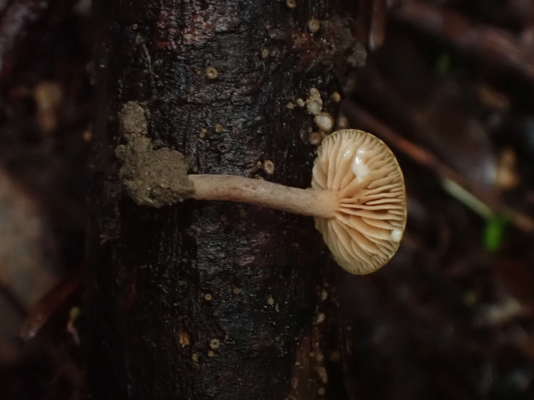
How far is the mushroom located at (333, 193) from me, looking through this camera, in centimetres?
Approx. 9.1 cm
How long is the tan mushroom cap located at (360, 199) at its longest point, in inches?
Approx. 0.8 in
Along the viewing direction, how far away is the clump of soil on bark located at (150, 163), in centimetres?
Approx. 8.7 cm
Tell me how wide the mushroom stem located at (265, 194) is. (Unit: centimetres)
Approx. 0.3 cm
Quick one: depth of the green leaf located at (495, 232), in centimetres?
Approx. 15.6 cm
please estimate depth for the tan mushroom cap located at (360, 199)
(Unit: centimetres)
Approx. 9.0 cm
